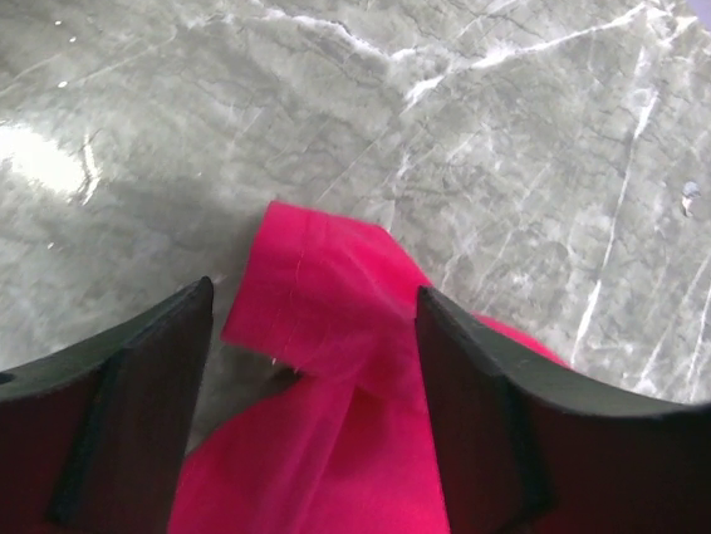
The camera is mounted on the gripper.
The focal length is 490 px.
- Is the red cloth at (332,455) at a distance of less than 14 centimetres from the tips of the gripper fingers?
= yes
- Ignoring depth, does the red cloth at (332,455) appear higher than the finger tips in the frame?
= no
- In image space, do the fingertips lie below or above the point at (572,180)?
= below
